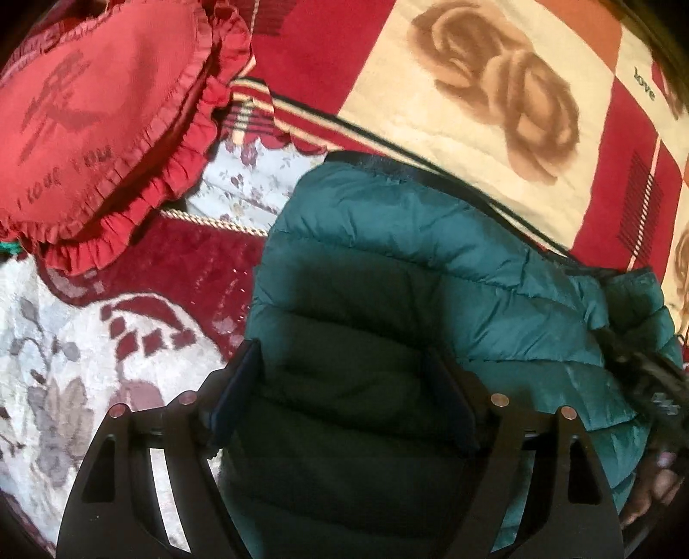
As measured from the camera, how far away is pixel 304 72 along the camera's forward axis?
17.7 cm

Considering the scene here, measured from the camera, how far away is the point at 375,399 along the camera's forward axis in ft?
0.31

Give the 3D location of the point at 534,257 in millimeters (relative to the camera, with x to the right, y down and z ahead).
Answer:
(116, -15, 128)

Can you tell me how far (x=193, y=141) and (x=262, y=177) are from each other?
0.278ft

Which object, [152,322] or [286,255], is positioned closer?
[286,255]

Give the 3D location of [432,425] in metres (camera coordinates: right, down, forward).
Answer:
(0.036, 0.056, 0.088)

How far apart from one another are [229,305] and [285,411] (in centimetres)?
13.6

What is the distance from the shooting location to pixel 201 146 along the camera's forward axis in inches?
8.23

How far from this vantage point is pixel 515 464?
0.143 feet

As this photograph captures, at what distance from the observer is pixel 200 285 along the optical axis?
21.5 cm

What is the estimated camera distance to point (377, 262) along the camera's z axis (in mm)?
116

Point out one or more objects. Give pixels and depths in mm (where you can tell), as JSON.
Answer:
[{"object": "green puffer jacket", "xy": [387, 267], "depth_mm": 115}, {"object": "red frilled cushion", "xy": [99, 112]}]

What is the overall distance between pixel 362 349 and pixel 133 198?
10.62 inches

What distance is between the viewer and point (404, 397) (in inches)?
3.78

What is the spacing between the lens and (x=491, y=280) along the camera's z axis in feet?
0.37

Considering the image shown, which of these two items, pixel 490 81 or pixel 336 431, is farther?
pixel 490 81

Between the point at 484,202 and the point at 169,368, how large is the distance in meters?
0.29
